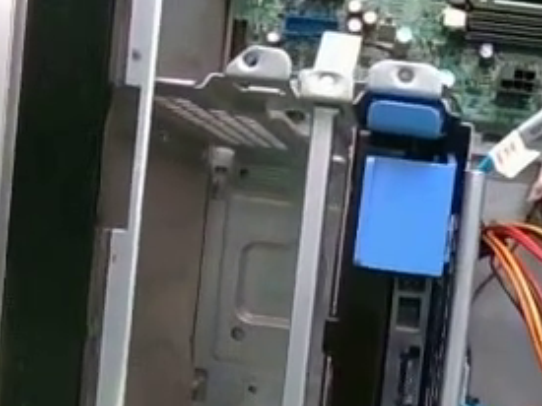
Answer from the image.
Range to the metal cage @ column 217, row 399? about 34.2 centimeters
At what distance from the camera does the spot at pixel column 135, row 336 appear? about 25.5 centimeters
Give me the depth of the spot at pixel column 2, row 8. about 37.3 centimeters
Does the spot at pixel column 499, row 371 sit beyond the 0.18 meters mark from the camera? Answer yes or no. yes
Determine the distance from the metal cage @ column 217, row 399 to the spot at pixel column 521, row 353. about 13.4 centimeters
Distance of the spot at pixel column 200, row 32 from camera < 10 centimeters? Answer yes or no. no
